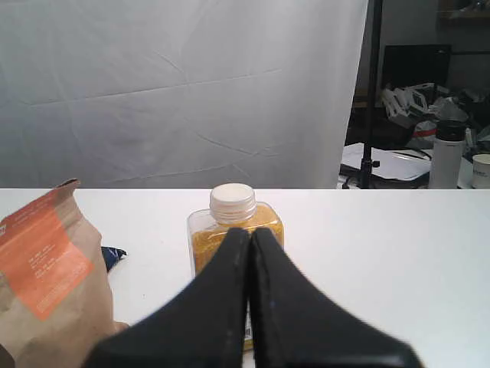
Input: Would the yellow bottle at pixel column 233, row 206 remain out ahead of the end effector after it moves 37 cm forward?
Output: no
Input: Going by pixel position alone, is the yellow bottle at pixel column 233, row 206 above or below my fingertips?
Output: above
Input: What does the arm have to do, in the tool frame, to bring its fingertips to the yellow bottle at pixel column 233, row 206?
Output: 0.8 cm to the left, 7.0 cm down, 19.1 cm forward
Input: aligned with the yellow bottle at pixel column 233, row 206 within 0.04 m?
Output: no
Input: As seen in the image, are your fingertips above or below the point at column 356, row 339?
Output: above
